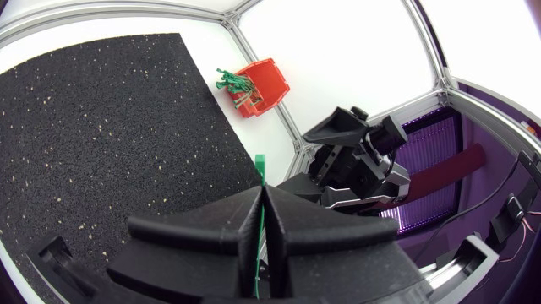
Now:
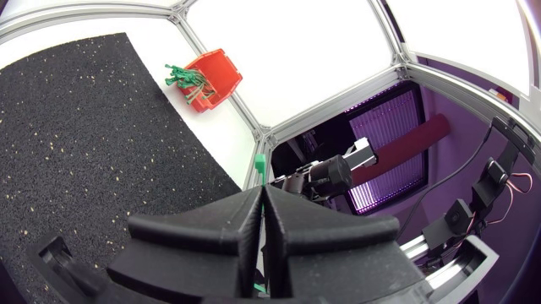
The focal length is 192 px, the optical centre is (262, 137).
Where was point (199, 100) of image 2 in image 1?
[246, 105]
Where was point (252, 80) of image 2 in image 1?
[298, 92]
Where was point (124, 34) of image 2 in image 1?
[178, 34]
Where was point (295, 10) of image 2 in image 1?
[344, 27]
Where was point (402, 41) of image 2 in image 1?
[445, 66]
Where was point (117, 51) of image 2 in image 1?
[170, 50]
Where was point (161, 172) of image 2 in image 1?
[201, 168]
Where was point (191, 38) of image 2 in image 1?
[242, 45]
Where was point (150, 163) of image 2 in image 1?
[193, 158]
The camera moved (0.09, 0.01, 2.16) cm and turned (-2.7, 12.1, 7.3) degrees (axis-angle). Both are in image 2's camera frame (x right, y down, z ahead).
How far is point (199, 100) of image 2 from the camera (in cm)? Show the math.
Match in image 1: (246, 105)
Lens distortion: small
Without the rotation = (246, 105) rotated by (2.7, -12.1, -7.3) degrees = (199, 99)
Disparity in y = 99 - 100 = -1 px, too small to triangulate
Depth by eye: about 49.7 cm
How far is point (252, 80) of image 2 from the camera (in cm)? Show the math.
Match in image 1: (298, 92)
Lens distortion: small
Without the rotation = (298, 92) rotated by (2.7, -12.1, -7.3) degrees = (251, 81)
Disparity in x = 251 - 252 = -1 px, too small to triangulate
Depth by eye: about 79.0 cm
